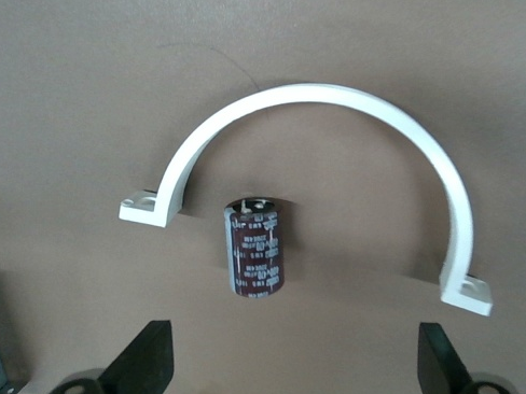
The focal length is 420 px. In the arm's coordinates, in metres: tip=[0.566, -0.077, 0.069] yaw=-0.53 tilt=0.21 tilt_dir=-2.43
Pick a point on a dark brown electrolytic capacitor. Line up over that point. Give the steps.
Dark brown electrolytic capacitor: pixel (255, 249)
Going straight down, the gripper lands at: (312, 257)
Offset right in the picture ≈ -0.025 m
Offset up in the picture ≈ 0.018 m
Picture right, in the arm's axes = (cos(yaw), sin(yaw)) = (cos(-0.53), sin(-0.53)) = (0.863, -0.506)
Picture up, in the arm's axes = (-sin(yaw), cos(yaw)) = (0.506, 0.863)
Move = offset right × picture right + offset up × picture up = -0.025 × (0.863, -0.506) + 0.018 × (0.506, 0.863) = (-0.012, 0.028) m
Goal = tip + move = (0.566, -0.077) + (-0.012, 0.028) = (0.554, -0.049) m
Distance to move = √((-0.012)² + 0.028²) = 0.030 m
Lined up to begin with (within 0.02 m)? 0.030 ≥ 0.02, so no
